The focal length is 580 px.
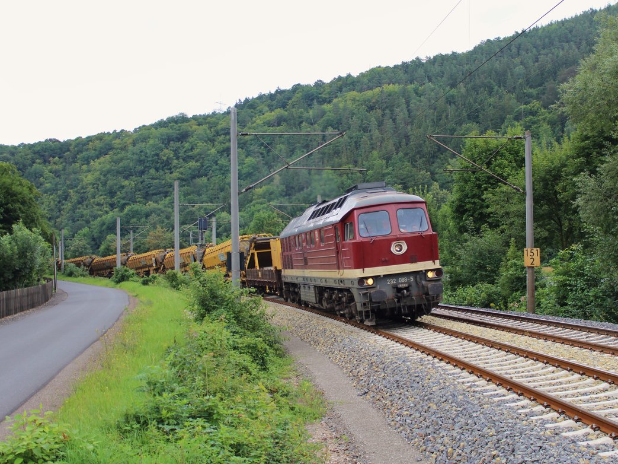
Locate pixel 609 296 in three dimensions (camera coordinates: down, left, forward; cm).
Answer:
(231, -1080, 2069)

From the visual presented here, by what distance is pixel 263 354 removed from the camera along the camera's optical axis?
12.5 metres

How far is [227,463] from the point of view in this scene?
18.5 ft

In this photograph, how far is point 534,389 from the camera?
778cm

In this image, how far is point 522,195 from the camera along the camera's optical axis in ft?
108

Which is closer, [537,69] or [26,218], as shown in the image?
[26,218]

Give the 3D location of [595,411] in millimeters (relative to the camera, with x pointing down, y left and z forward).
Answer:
(2207, -3525, 7097)

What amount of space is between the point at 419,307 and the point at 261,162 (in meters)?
12.5

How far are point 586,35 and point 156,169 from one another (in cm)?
5685

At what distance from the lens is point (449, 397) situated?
26.3 ft

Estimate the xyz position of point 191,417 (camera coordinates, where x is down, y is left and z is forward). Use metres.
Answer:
(2.22, 1.40, 7.01)

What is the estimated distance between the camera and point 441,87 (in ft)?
169

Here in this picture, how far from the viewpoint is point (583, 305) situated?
20.9 meters

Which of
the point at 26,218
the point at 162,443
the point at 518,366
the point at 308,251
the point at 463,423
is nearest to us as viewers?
the point at 162,443

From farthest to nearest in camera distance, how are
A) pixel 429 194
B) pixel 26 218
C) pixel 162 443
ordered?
pixel 429 194, pixel 26 218, pixel 162 443

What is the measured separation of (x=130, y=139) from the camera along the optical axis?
79.8 m

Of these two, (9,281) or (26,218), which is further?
(26,218)

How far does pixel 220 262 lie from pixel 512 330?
84.0 ft

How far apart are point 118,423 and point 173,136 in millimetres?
58162

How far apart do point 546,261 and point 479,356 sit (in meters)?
34.3

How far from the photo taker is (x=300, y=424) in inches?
307

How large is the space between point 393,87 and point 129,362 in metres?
38.6

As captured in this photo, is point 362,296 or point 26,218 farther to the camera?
point 26,218
